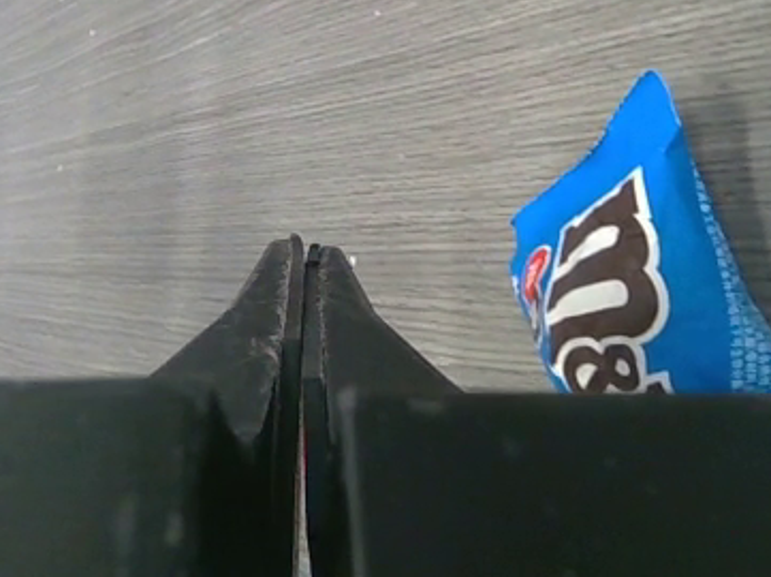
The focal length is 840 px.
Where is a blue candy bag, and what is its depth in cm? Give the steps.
Location: (635, 300)
Edges: (535, 329), (724, 239)
Size in the image = sqrt((724 - 535)**2 + (329 - 239)**2) = 209 px
Actual size ~ 4.0 cm
Depth = focal length * actual size / size in the image = 840 * 4.0 / 209 = 16.1 cm
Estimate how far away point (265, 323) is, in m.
0.102
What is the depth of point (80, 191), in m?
0.418
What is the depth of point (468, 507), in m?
0.031
